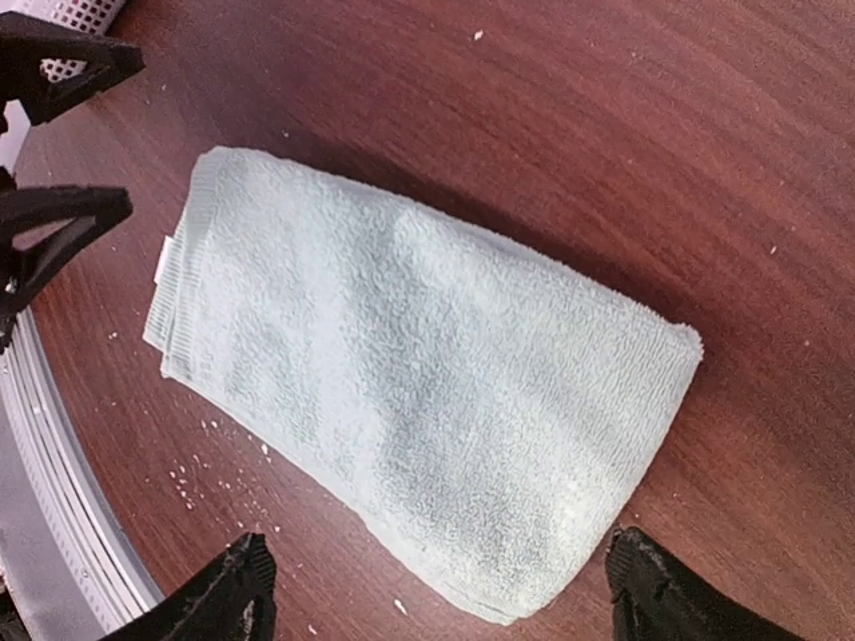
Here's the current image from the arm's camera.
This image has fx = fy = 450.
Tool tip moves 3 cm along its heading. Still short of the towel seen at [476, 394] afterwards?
yes
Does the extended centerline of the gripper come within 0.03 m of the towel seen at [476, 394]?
yes
